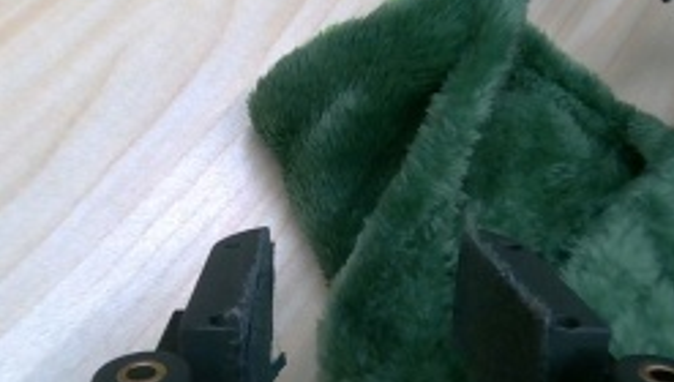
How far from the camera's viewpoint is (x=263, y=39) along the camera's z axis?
0.608 feet

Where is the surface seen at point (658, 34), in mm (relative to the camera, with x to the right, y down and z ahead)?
(116, -56, 223)

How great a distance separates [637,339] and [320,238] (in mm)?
74

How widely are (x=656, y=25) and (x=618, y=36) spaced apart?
0.062 feet

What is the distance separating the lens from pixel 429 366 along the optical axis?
0.12m

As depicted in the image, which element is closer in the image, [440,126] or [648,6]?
[440,126]

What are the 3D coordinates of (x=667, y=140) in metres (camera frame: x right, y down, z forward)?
(0.090, -0.014, 0.167)

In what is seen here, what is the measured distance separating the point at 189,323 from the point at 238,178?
0.09 meters

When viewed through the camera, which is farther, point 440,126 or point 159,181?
point 159,181

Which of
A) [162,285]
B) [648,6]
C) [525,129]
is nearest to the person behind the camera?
[162,285]

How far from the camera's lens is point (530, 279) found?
0.08 metres

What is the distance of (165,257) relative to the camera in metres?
0.15

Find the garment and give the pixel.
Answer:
(418, 118)

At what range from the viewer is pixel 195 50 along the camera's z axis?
17.8 cm

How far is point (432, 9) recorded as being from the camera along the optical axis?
13.9 cm

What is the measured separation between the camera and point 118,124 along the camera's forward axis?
0.16 m

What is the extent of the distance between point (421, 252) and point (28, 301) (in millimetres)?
92

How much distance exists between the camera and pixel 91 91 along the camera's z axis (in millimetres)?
165
